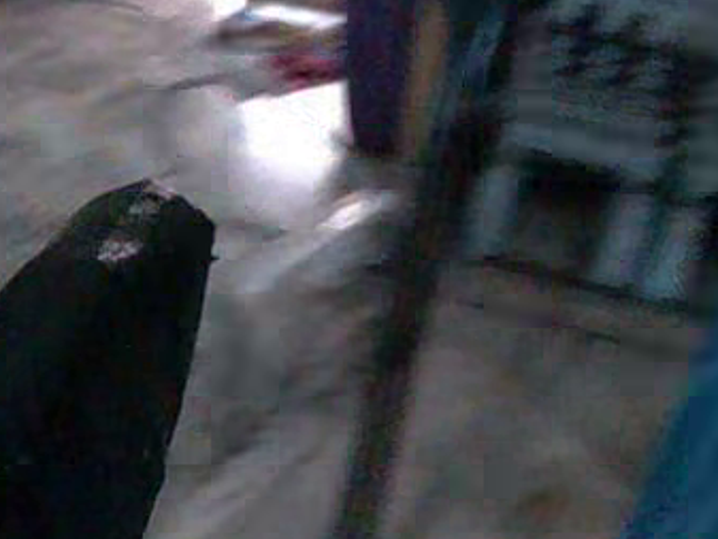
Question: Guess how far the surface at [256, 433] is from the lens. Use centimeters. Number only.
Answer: 104.1

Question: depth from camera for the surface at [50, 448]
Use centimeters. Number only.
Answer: 6.5

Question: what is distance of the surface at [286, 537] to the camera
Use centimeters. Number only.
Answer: 93.8

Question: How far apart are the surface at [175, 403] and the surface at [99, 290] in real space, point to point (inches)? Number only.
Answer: 1.0

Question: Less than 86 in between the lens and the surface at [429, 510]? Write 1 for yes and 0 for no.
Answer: 1

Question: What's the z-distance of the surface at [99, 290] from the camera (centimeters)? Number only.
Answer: 7.5

